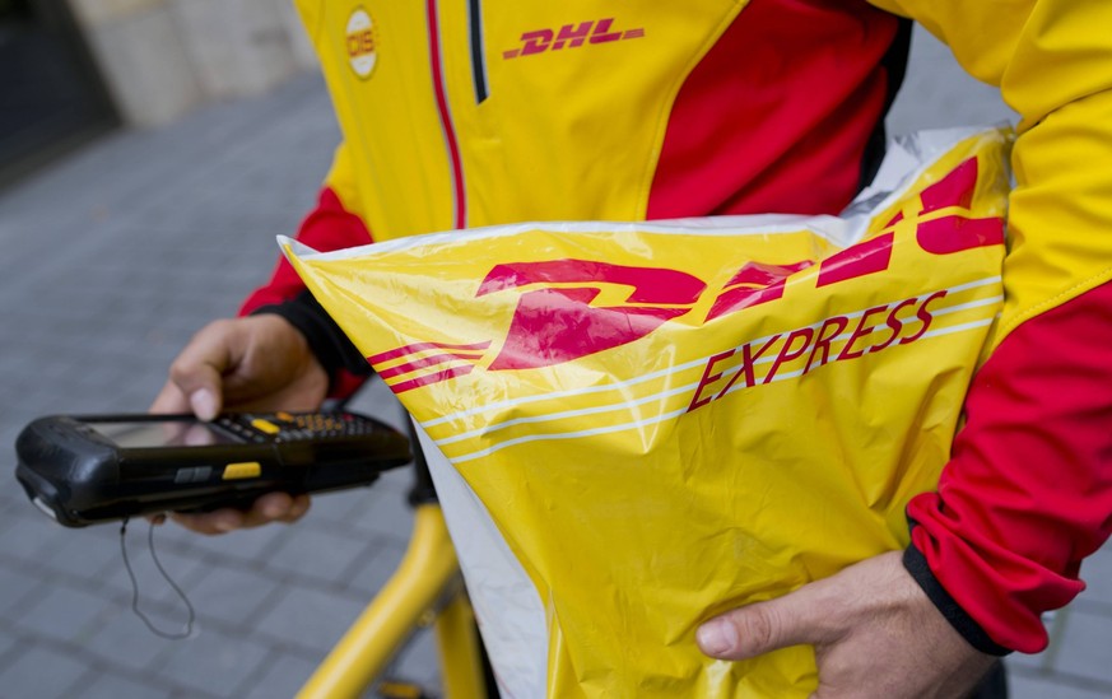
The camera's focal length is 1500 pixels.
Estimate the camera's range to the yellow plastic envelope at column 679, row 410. Approximately 27.2 in.
